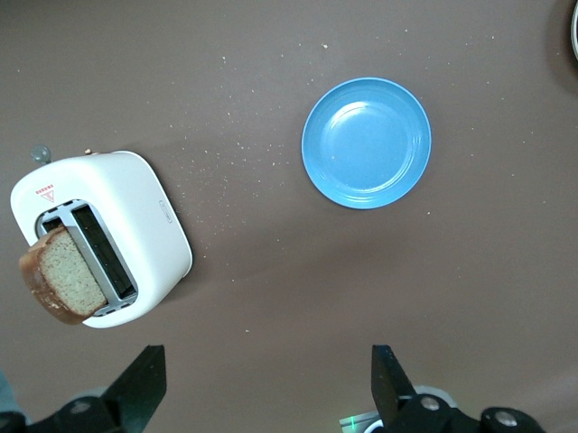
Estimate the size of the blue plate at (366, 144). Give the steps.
Actual size ≈ 19.7 cm
Edge pixels: (319, 190), (413, 96)
Size in pixels = √((413 − 319)² + (190 − 96)²) = 133 px
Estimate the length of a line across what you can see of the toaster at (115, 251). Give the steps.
Actual size ≈ 21.3 cm
Edge pixels: (65, 159), (147, 311)
Size in pixels = √((147 − 65)² + (311 − 159)²) = 173 px
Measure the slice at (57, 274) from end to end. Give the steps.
Actual size ≈ 10.1 cm
Edge pixels: (38, 242), (84, 319)
Size in pixels = √((84 − 38)² + (319 − 242)²) = 90 px
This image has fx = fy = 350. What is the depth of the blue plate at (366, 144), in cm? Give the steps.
Depth = focal length × actual size ÷ size in pixels = 350 × 19.7 ÷ 133 = 51.8 cm
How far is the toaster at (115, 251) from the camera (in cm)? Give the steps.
Depth = focal length × actual size ÷ size in pixels = 350 × 21.3 ÷ 173 = 43.1 cm
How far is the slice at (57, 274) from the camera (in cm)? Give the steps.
Depth = focal length × actual size ÷ size in pixels = 350 × 10.1 ÷ 90 = 39.3 cm
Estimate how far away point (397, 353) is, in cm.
64.2
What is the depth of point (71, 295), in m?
0.396
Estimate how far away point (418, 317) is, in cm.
62.5
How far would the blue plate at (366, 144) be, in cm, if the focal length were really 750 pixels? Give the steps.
Depth = focal length × actual size ÷ size in pixels = 750 × 19.7 ÷ 133 = 111.1 cm
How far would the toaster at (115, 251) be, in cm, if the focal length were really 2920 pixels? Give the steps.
Depth = focal length × actual size ÷ size in pixels = 2920 × 21.3 ÷ 173 = 359.5 cm
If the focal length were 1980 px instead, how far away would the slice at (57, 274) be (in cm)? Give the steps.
Depth = focal length × actual size ÷ size in pixels = 1980 × 10.1 ÷ 90 = 222.2 cm
